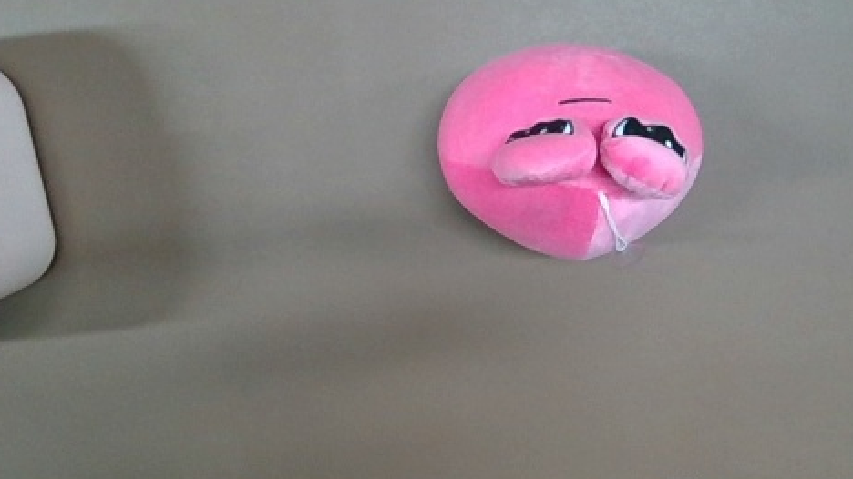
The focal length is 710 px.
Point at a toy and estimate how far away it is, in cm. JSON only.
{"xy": [569, 144], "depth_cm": 40.3}
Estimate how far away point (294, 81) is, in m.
0.58
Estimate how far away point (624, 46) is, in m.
0.57
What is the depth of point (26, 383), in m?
0.64
